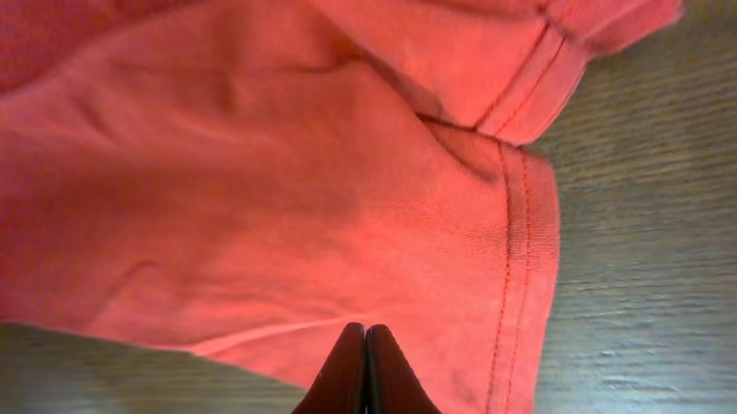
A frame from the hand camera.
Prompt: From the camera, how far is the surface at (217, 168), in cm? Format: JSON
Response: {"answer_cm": 15.7}

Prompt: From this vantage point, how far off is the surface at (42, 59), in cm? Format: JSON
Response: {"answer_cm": 16.9}

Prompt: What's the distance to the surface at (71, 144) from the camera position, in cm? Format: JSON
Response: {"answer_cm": 17.0}

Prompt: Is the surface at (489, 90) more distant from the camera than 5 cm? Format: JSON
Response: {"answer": true}

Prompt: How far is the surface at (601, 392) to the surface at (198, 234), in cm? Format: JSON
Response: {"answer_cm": 16.8}

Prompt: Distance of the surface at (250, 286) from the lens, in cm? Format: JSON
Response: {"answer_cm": 15.7}

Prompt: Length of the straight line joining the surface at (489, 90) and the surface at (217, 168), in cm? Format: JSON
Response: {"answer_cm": 11.2}

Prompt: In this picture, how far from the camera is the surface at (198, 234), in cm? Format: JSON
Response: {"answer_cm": 16.2}

